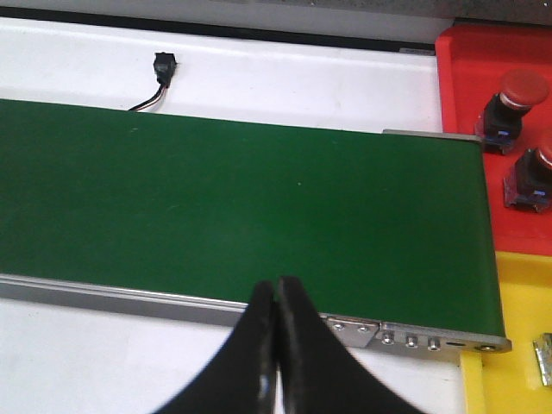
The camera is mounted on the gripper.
Q: what is distance of the yellow tray @ (x=503, y=383) to the camera
A: 306mm
Q: How big a vertical shift, in the end effector's frame, aims the gripper at the yellow tray @ (x=503, y=383)?
A: 162mm down
Q: What would it take, sideways and vertically, for the arm to point at the red tray @ (x=476, y=55)?
A: 214mm right, 53mm up
Q: What's the left-right separation from the fingertips to the red button @ (x=523, y=86)?
A: 200mm right
Q: Which way should the end effector shift to line up with the yellow tray @ (x=503, y=383), left or right?
A: right
Q: Moving forward 190mm along where it's aimed, does the hand stay short of the red tray @ (x=476, y=55)?
A: yes
